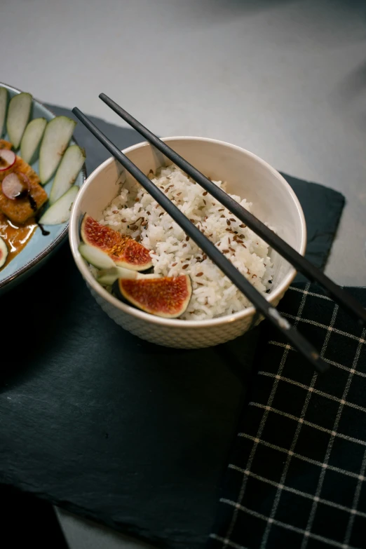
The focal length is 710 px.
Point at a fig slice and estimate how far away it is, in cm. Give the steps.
Pixel: (157, 294)
Endpoints: (115, 290), (190, 297)
Span in pixels = √((190 - 115)² + (297 - 290)²) = 75 px
True span ≈ 4.2 cm
Depth = focal length × true span / span in pixels = 710 × 4.2 / 75 = 39.8 cm
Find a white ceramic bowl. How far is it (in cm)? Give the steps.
Pixel: (242, 185)
Endpoints: (99, 303), (278, 172)
Span in pixels = √((278 - 99)² + (303 - 172)²) = 222 px
True span ≈ 13.4 cm
Depth = focal length × true span / span in pixels = 710 × 13.4 / 222 = 42.9 cm
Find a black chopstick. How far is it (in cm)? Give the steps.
Pixel: (211, 250)
Endpoints: (74, 109), (324, 370)
Span in pixels = √((324 - 74)² + (370 - 109)²) = 361 px
True span ≈ 18.7 cm
Depth = focal length × true span / span in pixels = 710 × 18.7 / 361 = 36.8 cm
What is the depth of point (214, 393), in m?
0.43
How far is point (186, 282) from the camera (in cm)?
40.9
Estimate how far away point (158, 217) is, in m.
0.44
